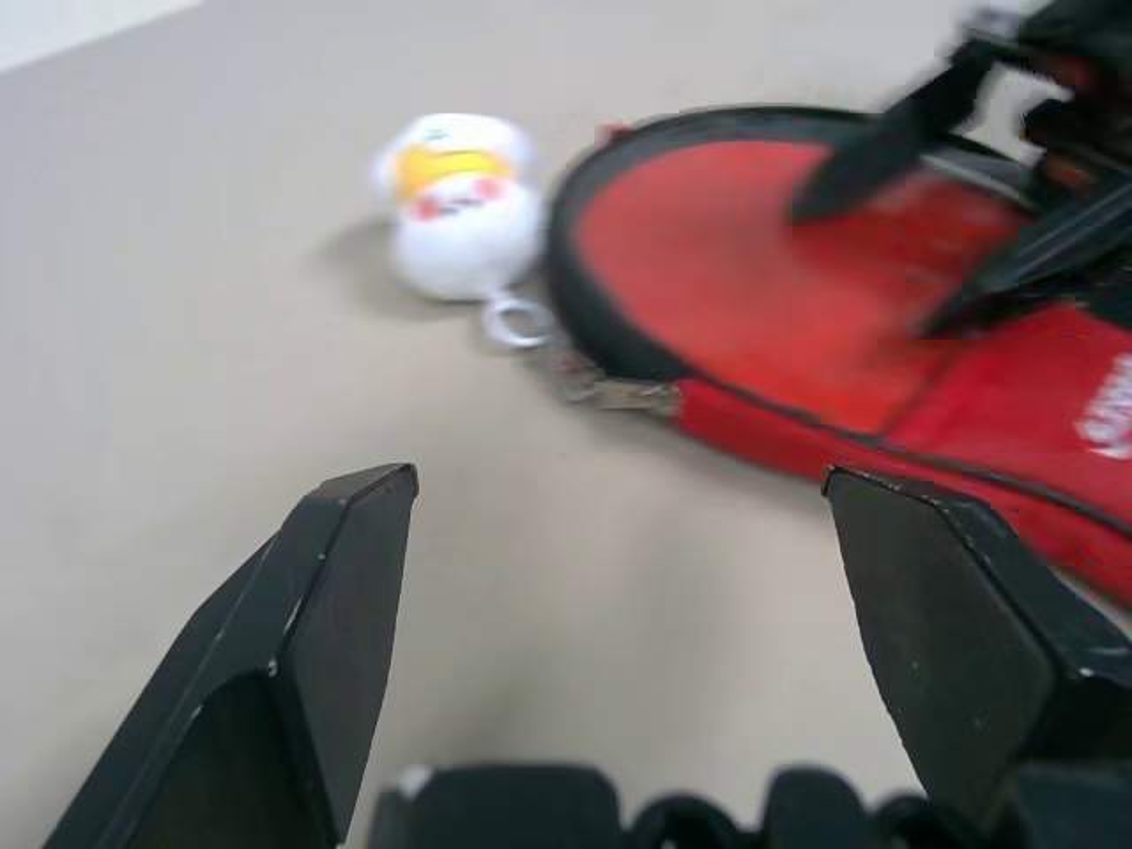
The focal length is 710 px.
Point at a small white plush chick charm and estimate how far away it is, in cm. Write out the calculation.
Position in the image: (450, 177)
Edge pixels: (393, 247), (544, 219)
Apparent size = √((544 − 393)² + (247 − 219)²) = 154 px
Physical size ≈ 4.9 cm
Depth = focal length × physical size ÷ apparent size = 710 × 4.9 ÷ 154 = 22.6 cm
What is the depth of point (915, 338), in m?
0.19
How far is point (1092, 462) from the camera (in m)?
0.16
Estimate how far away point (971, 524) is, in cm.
7.3
